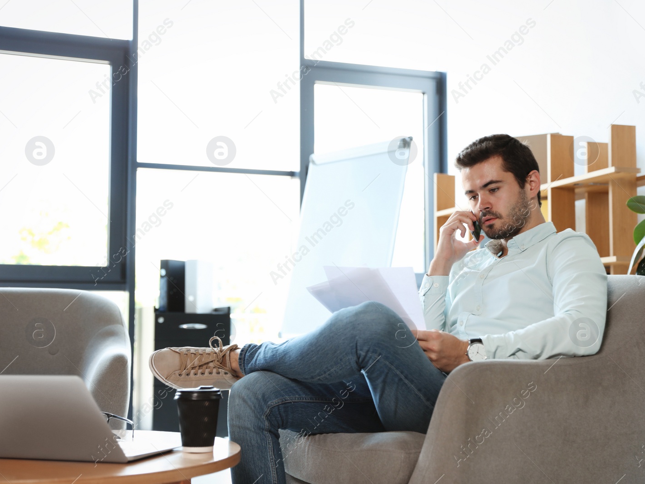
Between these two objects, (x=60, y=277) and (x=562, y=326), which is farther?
(x=60, y=277)

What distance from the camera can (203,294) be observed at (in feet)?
10.6

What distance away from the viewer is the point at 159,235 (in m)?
3.44

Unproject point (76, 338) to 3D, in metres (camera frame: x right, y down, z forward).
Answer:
(-0.87, 0.34, 2.20)

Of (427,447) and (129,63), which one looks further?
(129,63)

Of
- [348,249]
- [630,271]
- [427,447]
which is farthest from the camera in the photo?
[348,249]

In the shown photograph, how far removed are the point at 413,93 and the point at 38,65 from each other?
224 cm

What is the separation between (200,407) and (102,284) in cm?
239

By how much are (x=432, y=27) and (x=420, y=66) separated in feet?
0.88

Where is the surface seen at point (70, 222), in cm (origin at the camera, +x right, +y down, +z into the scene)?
(-135, -11, 332)

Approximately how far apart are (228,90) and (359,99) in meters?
0.84

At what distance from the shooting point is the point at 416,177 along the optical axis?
3.98 m

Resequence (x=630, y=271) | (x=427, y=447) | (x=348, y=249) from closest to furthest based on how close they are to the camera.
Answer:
(x=427, y=447) < (x=630, y=271) < (x=348, y=249)

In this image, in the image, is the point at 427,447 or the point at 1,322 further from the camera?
the point at 1,322

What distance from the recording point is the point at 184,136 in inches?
139

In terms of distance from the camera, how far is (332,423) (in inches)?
58.6

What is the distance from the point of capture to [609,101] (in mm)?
2566

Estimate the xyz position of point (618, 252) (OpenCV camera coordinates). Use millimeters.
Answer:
(1085, 40, 2307)

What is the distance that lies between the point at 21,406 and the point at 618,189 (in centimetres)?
211

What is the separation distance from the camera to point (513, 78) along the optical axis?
322 cm

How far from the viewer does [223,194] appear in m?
3.60

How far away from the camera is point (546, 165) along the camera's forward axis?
2.72 meters

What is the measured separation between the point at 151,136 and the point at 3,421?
8.61 ft
